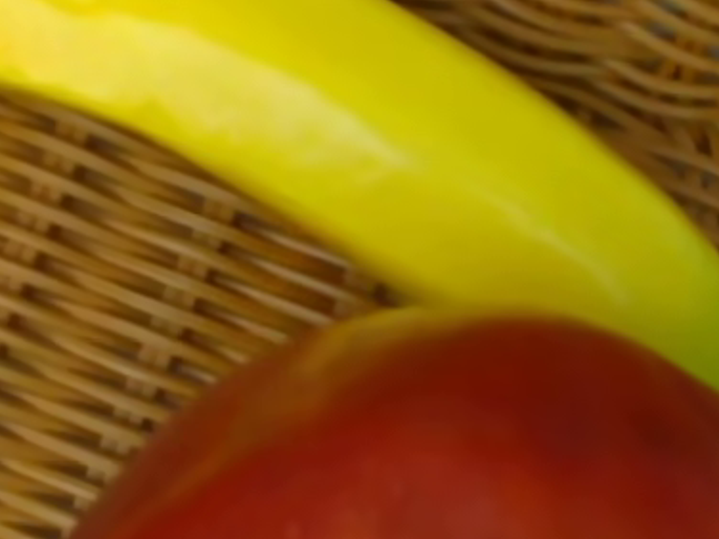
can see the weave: Yep.
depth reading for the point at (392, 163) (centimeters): 15
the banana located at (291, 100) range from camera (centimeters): 15
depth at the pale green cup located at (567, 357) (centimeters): Pale green cup not visible.
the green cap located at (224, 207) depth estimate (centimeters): Not found.
